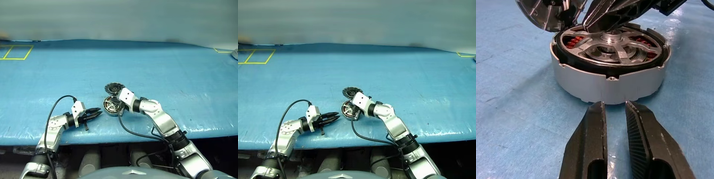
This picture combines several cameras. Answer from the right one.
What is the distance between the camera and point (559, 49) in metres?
0.129

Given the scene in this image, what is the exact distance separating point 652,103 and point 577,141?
85 millimetres

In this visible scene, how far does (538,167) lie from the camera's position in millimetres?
98

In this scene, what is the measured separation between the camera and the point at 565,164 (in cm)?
6.1

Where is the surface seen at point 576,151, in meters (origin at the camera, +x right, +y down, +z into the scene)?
(-0.007, 0.022, 0.065)

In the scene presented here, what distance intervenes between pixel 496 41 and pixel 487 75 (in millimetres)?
67

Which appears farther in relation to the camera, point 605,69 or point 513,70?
point 513,70

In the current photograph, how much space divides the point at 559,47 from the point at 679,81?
107 millimetres

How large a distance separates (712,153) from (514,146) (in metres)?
0.116

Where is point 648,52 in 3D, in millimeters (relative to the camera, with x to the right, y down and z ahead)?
(41, -28, 136)

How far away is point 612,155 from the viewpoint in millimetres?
101

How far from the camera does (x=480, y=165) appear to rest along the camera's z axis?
0.321 feet

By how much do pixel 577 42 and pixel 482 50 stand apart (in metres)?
0.115

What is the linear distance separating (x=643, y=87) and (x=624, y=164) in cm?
5.2

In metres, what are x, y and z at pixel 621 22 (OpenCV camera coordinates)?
(0.020, -0.049, 0.133)

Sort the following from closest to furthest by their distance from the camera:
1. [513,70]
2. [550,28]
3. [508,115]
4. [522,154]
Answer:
[522,154], [508,115], [550,28], [513,70]

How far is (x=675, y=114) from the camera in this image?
0.129 metres

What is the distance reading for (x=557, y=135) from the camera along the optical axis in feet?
0.376

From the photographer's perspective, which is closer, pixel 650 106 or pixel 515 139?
pixel 515 139

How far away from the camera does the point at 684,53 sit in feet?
0.662

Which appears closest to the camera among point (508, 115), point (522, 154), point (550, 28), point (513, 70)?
point (522, 154)

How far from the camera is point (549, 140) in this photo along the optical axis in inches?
4.41
